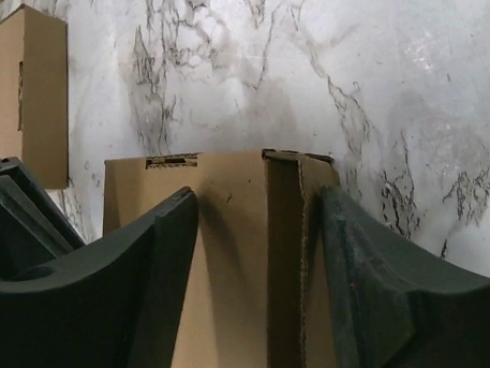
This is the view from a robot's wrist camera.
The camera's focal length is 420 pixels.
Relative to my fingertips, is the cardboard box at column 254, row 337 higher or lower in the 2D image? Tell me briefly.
In the 2D image, the cardboard box at column 254, row 337 appears lower than the fingertips.
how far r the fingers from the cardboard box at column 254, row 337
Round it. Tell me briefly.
The distance from the fingertips to the cardboard box at column 254, row 337 is 0.05 m.
